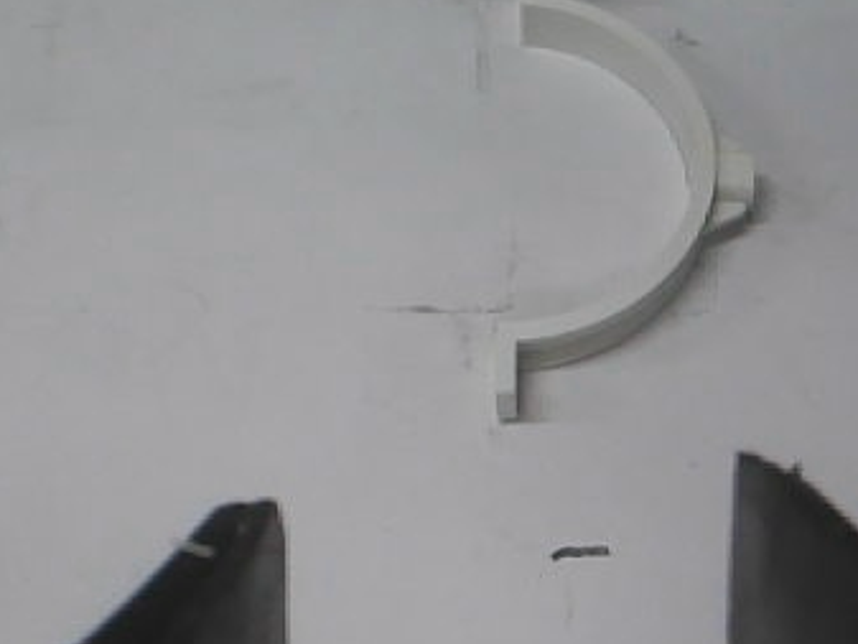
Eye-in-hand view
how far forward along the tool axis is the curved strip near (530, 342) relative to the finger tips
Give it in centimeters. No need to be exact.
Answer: 22 cm
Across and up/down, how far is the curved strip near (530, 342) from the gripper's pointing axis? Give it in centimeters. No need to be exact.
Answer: 1 cm to the right / 8 cm down
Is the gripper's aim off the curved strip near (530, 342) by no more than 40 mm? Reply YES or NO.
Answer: NO
